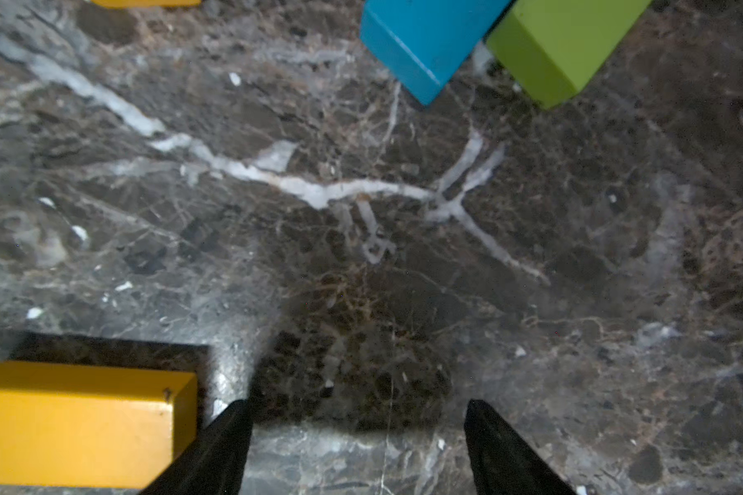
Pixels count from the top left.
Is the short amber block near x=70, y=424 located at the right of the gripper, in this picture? no
